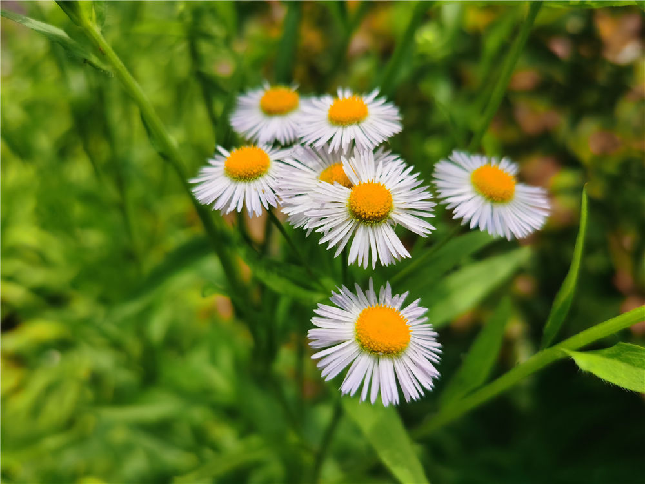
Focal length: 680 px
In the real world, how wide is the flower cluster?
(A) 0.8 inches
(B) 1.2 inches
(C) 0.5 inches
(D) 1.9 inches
D

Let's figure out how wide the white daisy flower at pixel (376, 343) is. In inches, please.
0.8 inches

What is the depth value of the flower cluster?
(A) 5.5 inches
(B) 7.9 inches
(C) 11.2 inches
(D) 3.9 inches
D

